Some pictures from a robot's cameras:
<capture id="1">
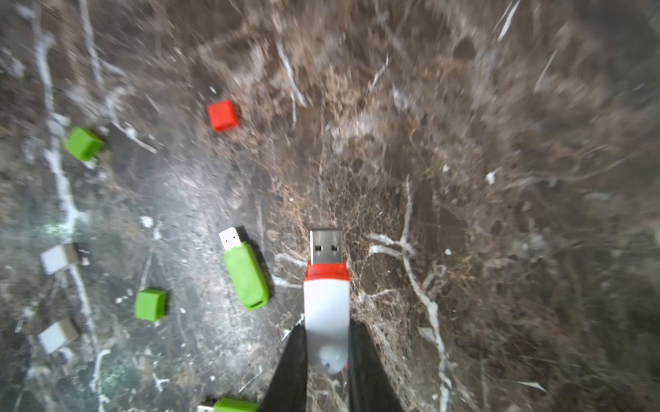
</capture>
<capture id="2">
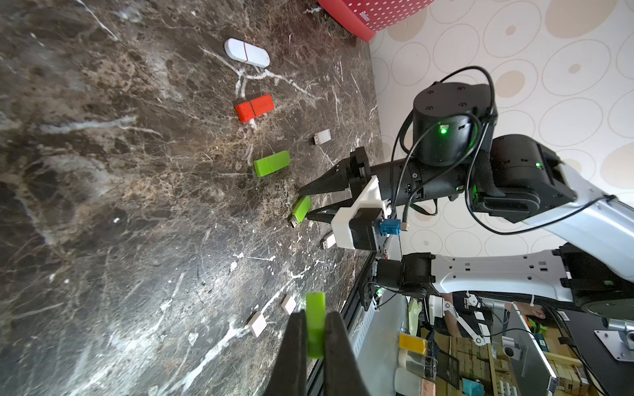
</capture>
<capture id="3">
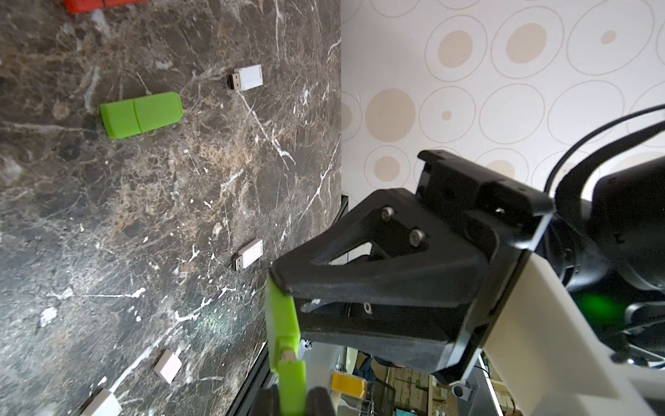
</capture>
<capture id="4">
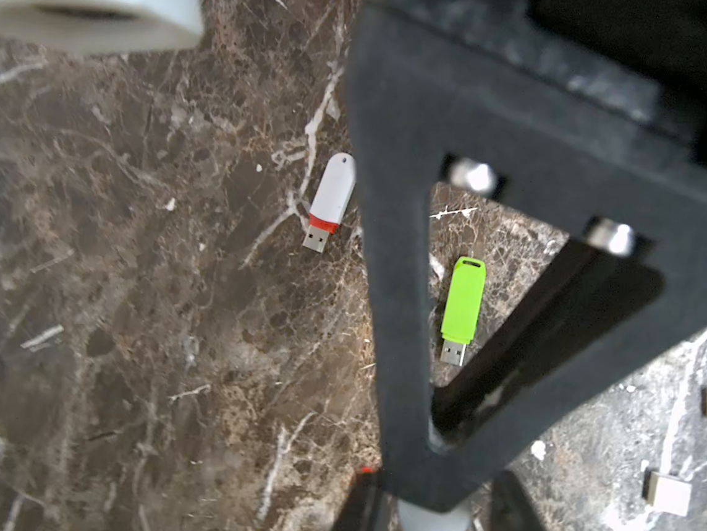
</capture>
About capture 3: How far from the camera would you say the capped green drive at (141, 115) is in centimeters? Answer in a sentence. The capped green drive at (141, 115) lies at roughly 17.9 centimetres from the camera.
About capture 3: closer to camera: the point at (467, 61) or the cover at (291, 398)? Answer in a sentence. From the camera's viewpoint, the closer of the point at (467, 61) and the cover at (291, 398) is the cover at (291, 398).
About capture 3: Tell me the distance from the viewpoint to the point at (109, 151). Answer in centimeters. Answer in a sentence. From where the picture was taken, the point at (109, 151) is about 16.9 centimetres away.
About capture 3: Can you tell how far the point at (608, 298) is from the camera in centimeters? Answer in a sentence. The point at (608, 298) appears at a camera distance of 21.1 centimetres.
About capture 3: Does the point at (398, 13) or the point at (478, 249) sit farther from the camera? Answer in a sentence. Between the point at (398, 13) and the point at (478, 249), the one lying at greater depth is the point at (398, 13).
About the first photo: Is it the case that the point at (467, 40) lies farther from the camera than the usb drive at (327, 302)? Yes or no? Yes.
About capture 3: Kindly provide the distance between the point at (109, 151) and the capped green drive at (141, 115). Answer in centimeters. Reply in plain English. Straight-line distance, the point at (109, 151) to the capped green drive at (141, 115): 2.8 centimetres.
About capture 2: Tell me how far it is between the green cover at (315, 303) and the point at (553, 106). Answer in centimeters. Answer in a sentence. The Euclidean distance from the green cover at (315, 303) to the point at (553, 106) measures 77.6 centimetres.
